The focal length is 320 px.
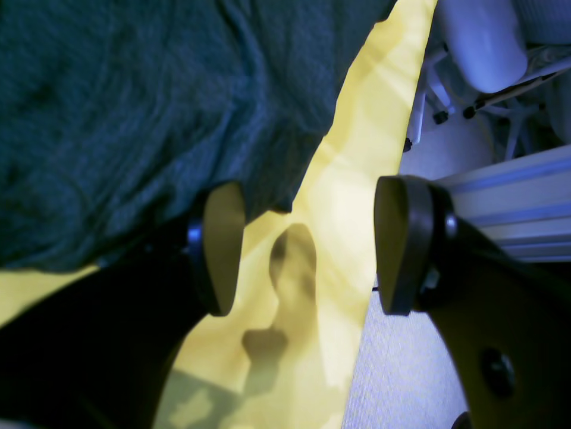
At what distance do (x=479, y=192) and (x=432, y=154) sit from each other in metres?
1.712

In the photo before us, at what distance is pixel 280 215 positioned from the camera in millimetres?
174

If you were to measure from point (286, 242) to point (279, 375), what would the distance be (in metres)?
0.064

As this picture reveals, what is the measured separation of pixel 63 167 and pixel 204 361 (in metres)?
0.090

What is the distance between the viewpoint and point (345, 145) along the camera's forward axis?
0.212 m

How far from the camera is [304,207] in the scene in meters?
0.184

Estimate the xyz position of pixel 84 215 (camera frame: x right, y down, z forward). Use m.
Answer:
(-0.067, 0.000, 0.116)

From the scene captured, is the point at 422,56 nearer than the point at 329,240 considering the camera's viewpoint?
No

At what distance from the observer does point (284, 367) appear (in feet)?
0.507

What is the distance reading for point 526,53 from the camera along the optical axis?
1.222 metres

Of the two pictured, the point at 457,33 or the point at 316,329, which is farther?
the point at 457,33

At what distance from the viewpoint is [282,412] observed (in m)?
0.151

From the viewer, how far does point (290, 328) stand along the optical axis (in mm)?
161

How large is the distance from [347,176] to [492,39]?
1260 mm

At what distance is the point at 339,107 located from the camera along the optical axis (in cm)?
21.6

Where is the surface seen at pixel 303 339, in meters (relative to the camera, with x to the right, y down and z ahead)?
(0.009, 0.063, 0.164)

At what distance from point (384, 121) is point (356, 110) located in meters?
0.028

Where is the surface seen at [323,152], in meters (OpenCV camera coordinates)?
(0.024, -0.038, 0.200)

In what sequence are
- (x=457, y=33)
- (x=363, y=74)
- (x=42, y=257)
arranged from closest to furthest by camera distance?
(x=42, y=257) < (x=363, y=74) < (x=457, y=33)

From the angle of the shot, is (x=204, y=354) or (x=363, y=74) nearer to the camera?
(x=204, y=354)

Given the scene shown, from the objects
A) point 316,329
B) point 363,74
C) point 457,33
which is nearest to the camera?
point 316,329

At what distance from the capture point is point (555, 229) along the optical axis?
7.13 inches

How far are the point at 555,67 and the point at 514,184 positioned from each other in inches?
59.26
